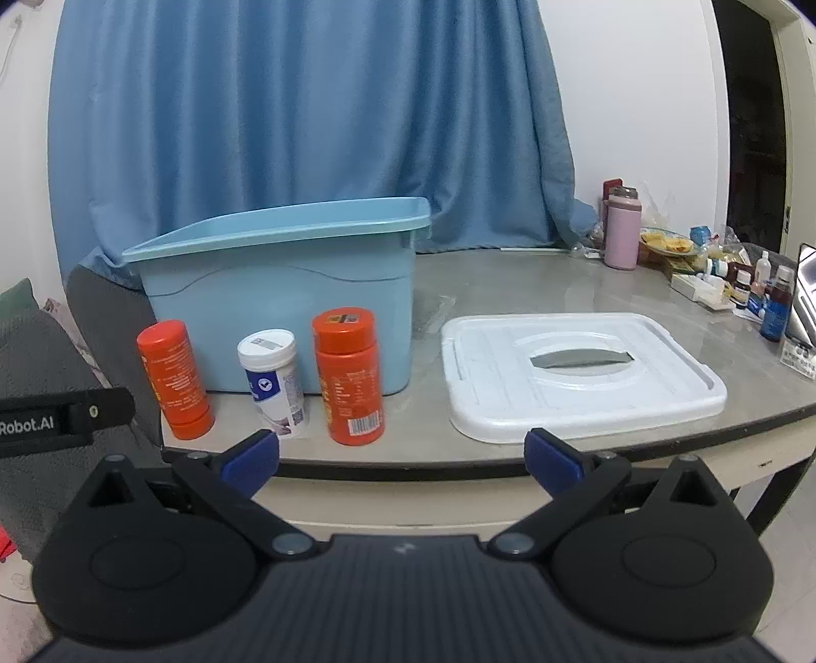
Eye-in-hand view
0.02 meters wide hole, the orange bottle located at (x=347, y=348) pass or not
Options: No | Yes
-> No
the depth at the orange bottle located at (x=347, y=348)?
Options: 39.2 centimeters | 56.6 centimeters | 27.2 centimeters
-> 27.2 centimeters
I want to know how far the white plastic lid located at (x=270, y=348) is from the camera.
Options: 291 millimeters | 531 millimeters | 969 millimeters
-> 291 millimeters
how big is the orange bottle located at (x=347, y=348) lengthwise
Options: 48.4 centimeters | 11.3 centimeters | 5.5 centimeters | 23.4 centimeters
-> 11.3 centimeters
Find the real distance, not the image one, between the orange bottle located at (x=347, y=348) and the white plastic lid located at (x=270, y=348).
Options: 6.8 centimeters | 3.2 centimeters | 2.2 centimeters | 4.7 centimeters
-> 6.8 centimeters
